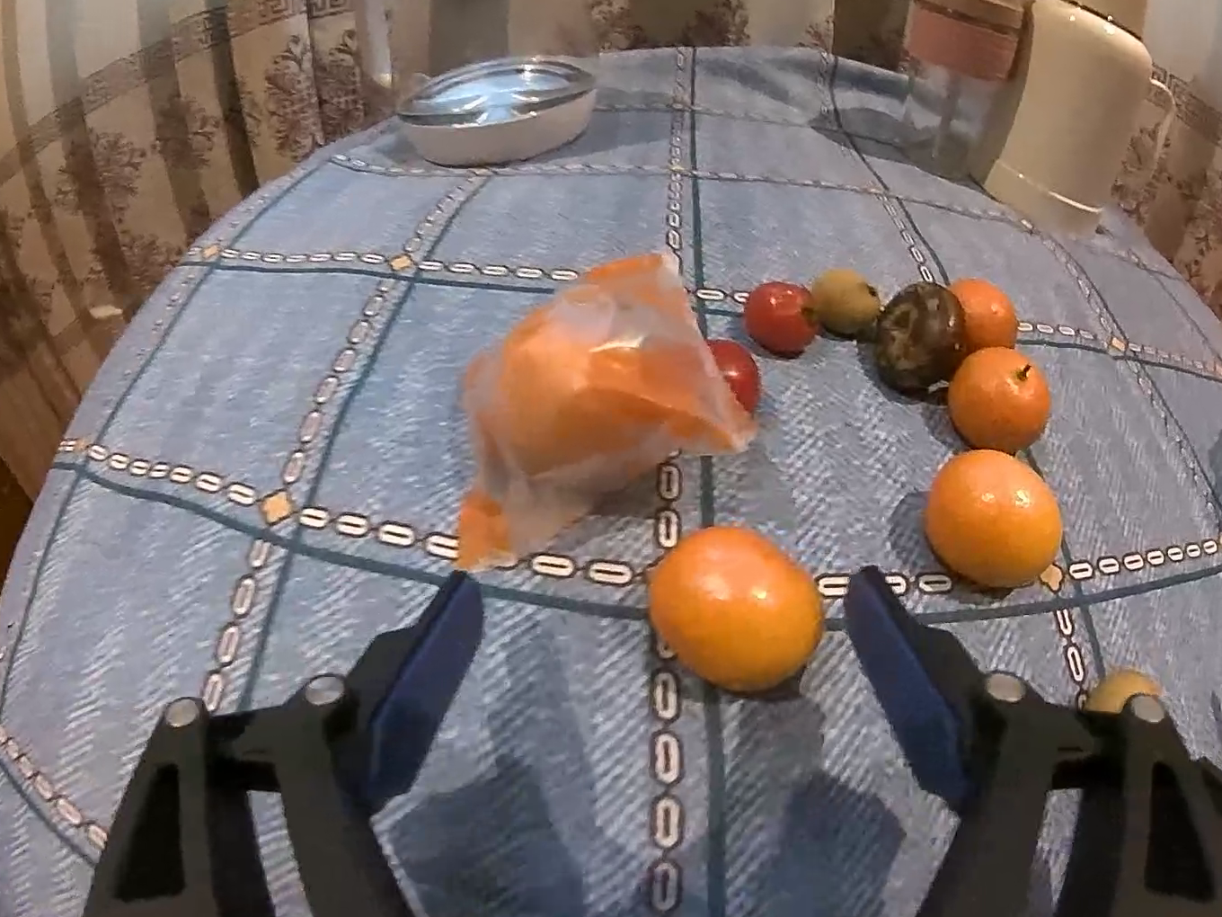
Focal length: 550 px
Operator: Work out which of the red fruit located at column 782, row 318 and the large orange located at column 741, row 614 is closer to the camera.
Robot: large orange
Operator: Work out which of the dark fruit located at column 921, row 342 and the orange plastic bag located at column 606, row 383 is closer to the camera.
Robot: orange plastic bag
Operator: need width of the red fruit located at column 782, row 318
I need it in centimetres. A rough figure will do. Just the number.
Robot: 3
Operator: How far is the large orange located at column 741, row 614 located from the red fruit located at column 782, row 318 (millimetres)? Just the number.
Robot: 121
